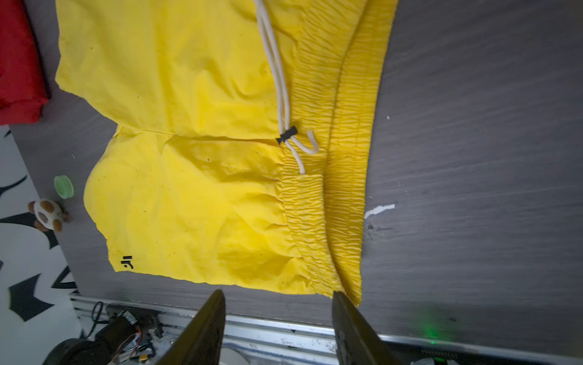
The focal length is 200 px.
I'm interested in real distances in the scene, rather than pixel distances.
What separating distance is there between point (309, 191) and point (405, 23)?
0.166m

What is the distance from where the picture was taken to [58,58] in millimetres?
383

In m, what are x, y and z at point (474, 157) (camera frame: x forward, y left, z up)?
(0.184, -0.176, 0.023)

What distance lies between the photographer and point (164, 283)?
0.420 m

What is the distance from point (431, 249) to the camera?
8.44 inches

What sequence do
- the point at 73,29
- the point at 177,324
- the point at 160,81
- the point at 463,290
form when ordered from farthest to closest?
1. the point at 177,324
2. the point at 73,29
3. the point at 160,81
4. the point at 463,290

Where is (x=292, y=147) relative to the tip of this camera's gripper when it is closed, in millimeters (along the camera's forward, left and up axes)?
(126, -15, 87)

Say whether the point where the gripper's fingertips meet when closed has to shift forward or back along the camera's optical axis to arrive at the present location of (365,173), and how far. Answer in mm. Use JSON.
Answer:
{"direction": "forward", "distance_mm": 125}

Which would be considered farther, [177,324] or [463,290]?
[177,324]

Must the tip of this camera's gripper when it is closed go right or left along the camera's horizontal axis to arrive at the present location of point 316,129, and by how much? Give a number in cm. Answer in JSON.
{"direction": "right", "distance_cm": 4.0}

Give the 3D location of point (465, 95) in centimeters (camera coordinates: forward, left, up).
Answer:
(17.7, -16.1, 7.2)

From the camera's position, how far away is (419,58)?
0.184 metres

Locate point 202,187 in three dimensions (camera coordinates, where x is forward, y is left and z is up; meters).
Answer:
(0.291, 0.109, -0.004)

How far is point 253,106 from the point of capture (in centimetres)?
23.6

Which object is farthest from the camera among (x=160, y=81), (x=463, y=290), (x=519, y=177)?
(x=160, y=81)

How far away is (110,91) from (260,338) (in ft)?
1.456

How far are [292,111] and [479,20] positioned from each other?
0.537 ft

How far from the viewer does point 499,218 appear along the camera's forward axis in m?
0.187

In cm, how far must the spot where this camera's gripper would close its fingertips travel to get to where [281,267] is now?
17.6

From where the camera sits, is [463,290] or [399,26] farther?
[463,290]

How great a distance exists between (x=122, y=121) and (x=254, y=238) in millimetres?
274

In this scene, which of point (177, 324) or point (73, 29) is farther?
point (177, 324)

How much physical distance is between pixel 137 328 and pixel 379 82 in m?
0.641

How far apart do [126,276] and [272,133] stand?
0.487m

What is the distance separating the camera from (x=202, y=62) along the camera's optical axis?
251 mm

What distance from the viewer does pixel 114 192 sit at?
0.385 m

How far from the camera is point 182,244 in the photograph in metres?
0.359
